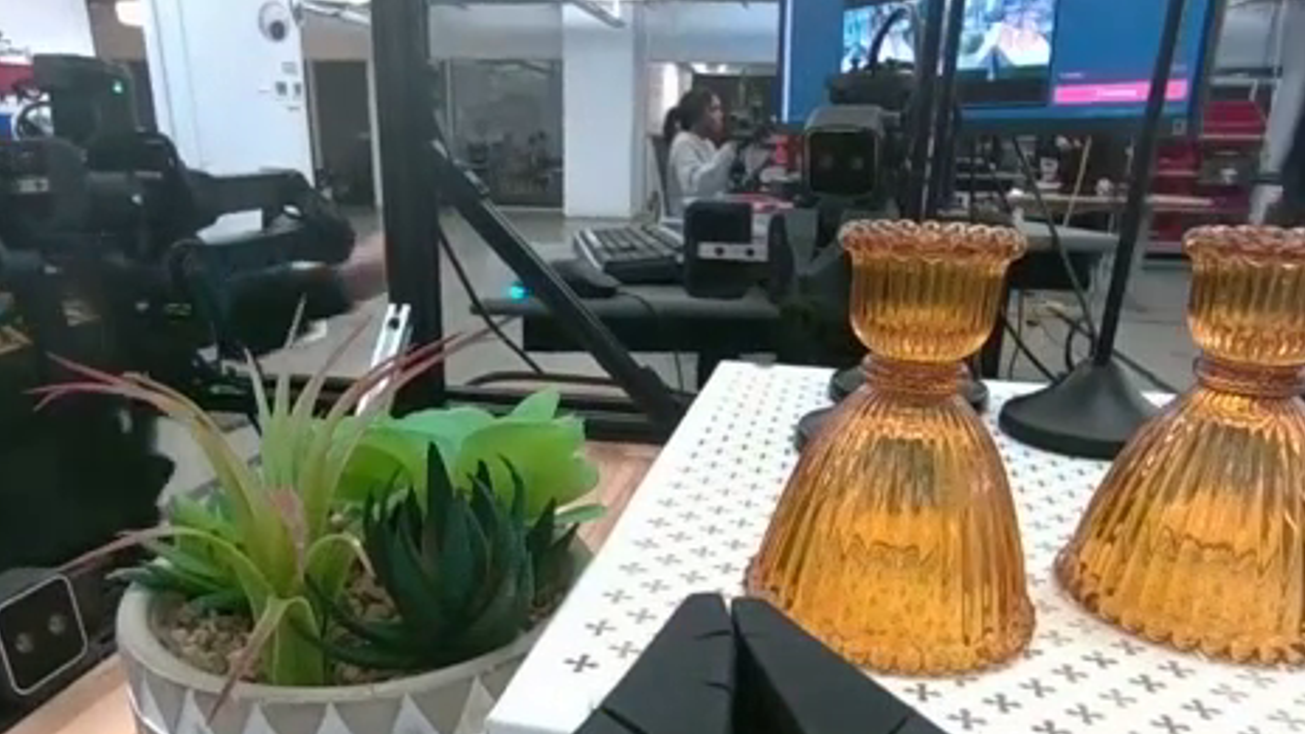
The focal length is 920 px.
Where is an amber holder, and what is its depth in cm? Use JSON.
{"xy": [1213, 552], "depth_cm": 20.5}
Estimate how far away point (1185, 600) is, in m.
0.207
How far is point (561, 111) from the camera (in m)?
4.034
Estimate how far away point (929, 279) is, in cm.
20.1
